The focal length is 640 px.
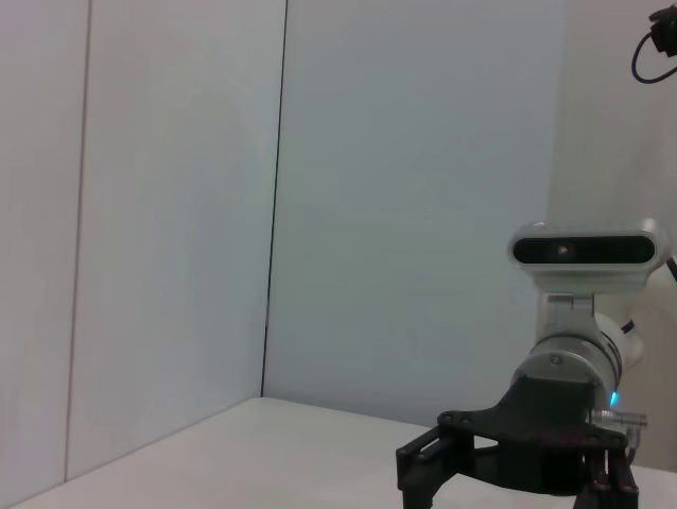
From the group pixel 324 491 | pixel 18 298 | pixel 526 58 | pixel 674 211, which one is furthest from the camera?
pixel 674 211

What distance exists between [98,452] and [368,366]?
398 mm

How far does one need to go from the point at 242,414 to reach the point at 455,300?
33.1 cm

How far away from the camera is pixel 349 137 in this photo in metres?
0.932

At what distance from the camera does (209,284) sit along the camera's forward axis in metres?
0.816

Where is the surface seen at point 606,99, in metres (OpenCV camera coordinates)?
(0.666, -0.386, 1.632)

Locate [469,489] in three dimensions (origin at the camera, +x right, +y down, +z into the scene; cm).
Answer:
(13.7, 24.6, 68.2)

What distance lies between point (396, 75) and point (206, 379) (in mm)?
489

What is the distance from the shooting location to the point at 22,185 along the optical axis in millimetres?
533

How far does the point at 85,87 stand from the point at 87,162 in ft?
0.219

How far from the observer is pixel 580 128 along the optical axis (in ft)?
5.401

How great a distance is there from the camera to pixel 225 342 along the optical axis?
2.841 feet

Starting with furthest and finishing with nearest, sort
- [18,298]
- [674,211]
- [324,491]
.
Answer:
[674,211]
[324,491]
[18,298]

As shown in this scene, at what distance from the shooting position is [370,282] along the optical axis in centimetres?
92.6

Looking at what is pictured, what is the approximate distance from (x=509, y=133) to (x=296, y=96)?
1.012 feet

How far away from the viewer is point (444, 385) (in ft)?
2.960

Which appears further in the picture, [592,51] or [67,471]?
[592,51]

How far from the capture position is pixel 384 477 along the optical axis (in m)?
0.696

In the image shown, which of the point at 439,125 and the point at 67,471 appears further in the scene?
the point at 439,125

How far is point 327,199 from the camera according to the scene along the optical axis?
0.942 m

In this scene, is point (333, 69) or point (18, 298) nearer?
point (18, 298)

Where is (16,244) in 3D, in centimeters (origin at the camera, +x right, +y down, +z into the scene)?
(-26.4, -0.8, 53.2)

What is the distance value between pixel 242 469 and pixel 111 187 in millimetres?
322
